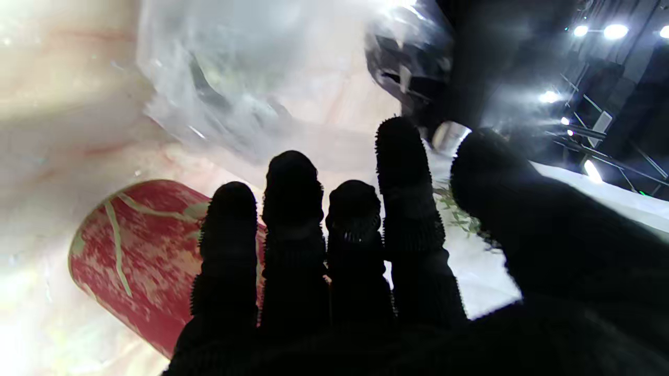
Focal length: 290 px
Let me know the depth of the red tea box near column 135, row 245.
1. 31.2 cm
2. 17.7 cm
2. 17.7 cm
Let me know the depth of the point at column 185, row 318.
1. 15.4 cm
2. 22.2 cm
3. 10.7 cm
1. 15.4 cm
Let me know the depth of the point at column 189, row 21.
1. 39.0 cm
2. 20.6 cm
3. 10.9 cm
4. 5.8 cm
2. 20.6 cm
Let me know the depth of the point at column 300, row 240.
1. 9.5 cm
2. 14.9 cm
1. 9.5 cm
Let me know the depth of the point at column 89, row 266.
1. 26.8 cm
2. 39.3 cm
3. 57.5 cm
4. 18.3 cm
4. 18.3 cm
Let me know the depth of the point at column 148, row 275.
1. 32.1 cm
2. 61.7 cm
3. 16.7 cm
3. 16.7 cm
